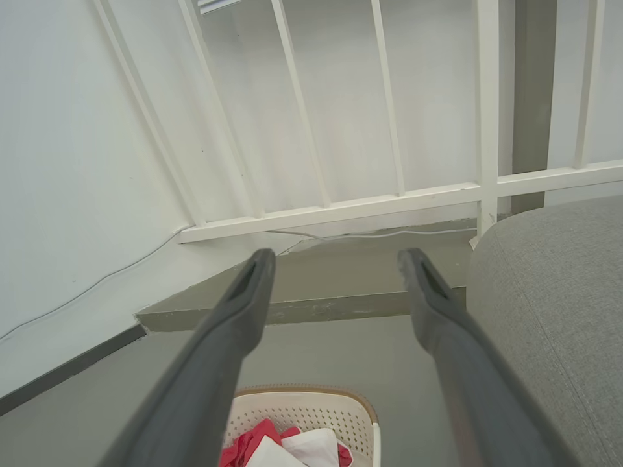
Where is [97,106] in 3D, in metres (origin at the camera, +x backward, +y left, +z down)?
(-0.785, 0.522, -0.312)

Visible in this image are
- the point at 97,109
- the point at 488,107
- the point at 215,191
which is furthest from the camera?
the point at 215,191

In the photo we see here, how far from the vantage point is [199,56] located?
2.303ft

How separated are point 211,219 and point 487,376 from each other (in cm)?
100.4

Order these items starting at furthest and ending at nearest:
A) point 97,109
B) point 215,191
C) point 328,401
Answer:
point 215,191
point 97,109
point 328,401

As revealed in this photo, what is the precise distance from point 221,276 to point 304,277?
30.0 centimetres

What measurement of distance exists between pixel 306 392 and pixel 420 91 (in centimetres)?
83.4

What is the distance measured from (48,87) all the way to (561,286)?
1.031 m

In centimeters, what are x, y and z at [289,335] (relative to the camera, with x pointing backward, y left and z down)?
(-82.5, 5.3, 26.1)

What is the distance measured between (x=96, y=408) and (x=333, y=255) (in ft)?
2.373

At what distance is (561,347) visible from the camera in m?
0.270

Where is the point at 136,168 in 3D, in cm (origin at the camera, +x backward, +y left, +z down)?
(-86.5, 46.4, -17.4)

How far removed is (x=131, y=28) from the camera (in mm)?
774

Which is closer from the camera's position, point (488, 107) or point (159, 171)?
point (488, 107)

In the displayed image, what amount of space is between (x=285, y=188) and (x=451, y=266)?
0.586 metres

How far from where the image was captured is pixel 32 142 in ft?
2.420

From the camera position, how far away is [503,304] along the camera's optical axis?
1.189 feet

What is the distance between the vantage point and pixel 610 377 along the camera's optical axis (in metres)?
0.226

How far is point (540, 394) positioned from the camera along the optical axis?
10.46 inches

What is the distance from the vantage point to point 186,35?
0.838m

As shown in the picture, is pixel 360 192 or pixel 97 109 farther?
pixel 360 192

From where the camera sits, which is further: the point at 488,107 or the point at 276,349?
the point at 276,349

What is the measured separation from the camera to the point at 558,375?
0.258 meters
